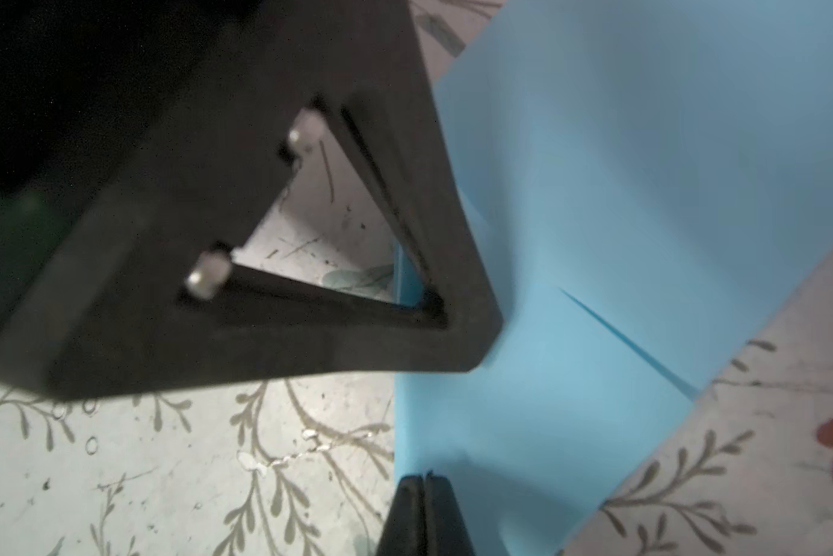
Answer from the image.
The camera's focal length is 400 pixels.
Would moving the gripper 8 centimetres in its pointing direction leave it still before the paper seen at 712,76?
no
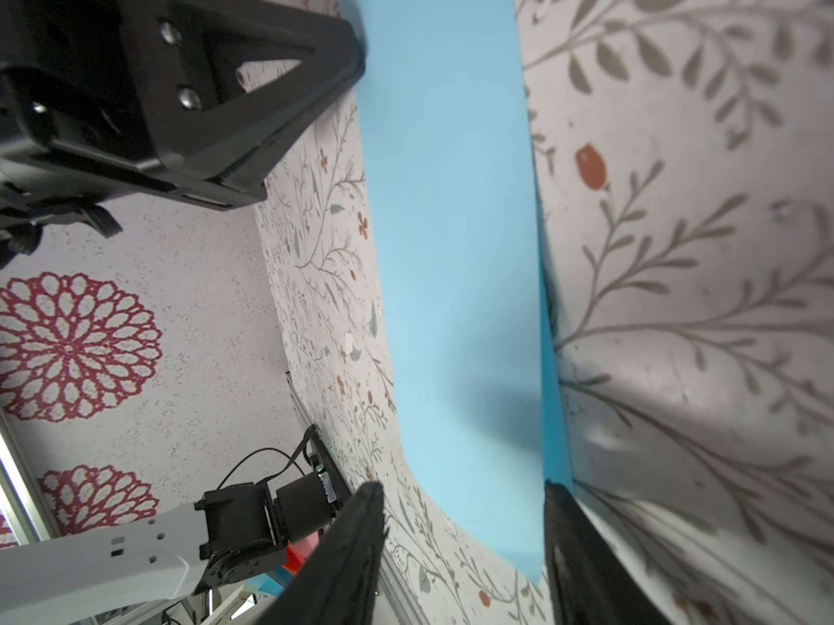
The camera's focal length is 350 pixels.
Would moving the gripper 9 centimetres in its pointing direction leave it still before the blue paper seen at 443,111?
no
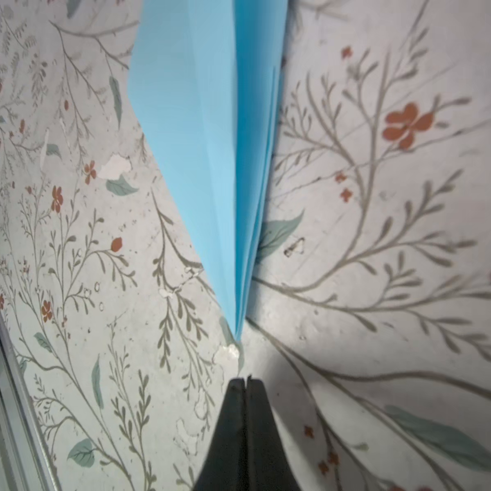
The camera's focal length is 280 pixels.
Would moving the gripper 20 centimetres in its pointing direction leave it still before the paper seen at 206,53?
no
